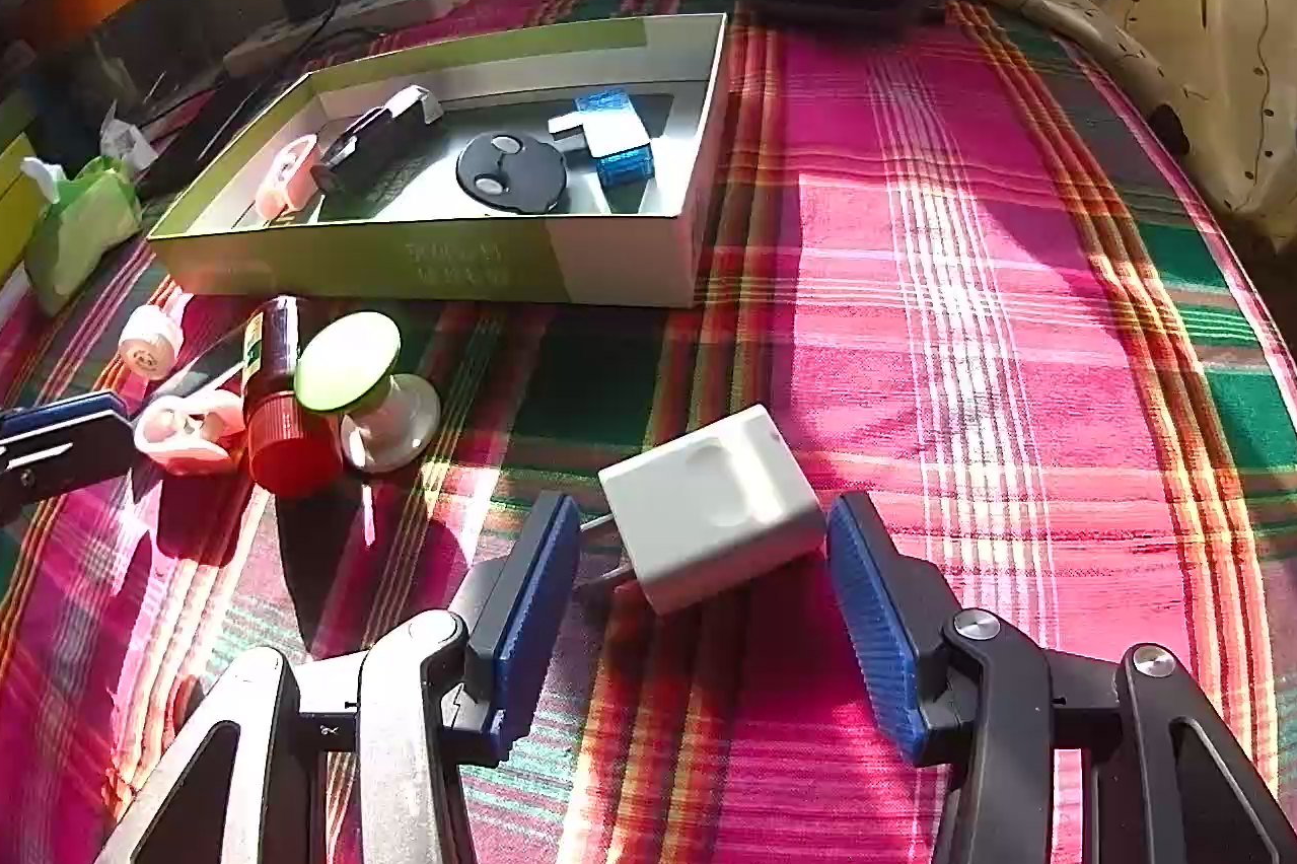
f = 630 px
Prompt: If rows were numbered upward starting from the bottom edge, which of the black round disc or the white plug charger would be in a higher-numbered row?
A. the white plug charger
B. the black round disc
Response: B. the black round disc

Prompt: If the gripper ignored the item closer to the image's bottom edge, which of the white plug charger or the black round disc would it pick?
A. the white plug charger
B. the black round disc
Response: B. the black round disc

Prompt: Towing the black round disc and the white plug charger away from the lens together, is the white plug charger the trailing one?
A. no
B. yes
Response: B. yes

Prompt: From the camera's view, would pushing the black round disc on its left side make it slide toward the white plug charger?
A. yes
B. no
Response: A. yes

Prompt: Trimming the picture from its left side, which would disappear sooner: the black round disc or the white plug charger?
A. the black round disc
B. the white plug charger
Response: A. the black round disc

